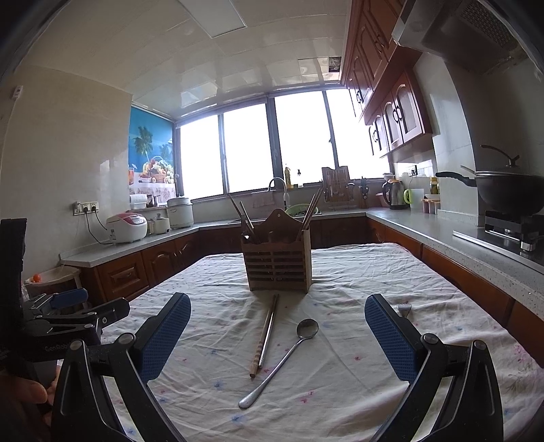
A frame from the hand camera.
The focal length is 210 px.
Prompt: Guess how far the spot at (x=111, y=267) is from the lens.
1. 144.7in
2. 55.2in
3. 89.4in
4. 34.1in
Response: 4

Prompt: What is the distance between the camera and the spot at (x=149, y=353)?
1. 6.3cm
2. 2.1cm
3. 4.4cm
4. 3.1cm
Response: 1

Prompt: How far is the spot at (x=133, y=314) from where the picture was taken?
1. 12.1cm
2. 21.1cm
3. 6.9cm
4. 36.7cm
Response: 4

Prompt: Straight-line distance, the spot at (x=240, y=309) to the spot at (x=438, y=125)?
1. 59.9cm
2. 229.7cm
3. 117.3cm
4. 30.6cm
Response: 3

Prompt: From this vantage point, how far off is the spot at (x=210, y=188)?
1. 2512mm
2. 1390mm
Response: 1

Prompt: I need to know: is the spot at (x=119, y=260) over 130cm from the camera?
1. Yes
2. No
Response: 2

